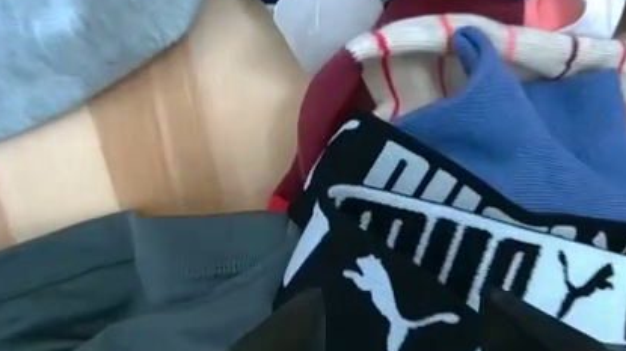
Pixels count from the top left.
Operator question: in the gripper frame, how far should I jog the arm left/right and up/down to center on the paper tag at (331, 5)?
Left: 1.8 centimetres, up: 6.7 centimetres.
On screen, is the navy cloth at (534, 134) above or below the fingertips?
Above.
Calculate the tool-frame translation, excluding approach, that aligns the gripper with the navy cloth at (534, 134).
Right: 4.2 centimetres, up: 3.1 centimetres.
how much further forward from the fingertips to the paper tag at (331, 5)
7.2 centimetres.
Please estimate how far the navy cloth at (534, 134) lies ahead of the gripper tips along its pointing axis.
4.6 centimetres.
